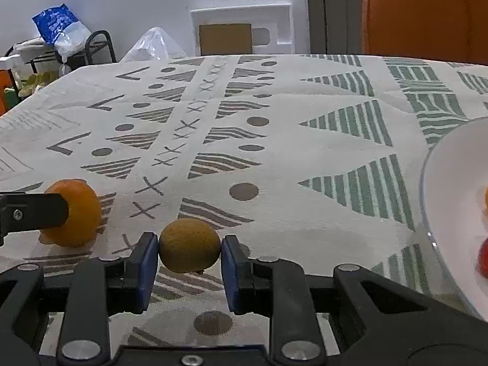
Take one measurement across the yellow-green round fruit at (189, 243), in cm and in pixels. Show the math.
Actual span ≈ 2.0 cm
Opposite edges: (189, 218), (189, 271)
Apparent span = 271 − 218 = 53 px
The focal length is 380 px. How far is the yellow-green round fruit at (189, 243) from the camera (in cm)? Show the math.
Distance from the camera = focal length × actual span ÷ apparent span = 380 × 2.0 ÷ 53 = 14.3 cm
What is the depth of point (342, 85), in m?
0.340
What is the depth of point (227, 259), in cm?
11.7
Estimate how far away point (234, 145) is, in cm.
28.5
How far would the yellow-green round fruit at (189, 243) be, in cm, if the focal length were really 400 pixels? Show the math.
Distance from the camera = focal length × actual span ÷ apparent span = 400 × 2.0 ÷ 53 = 15.1 cm
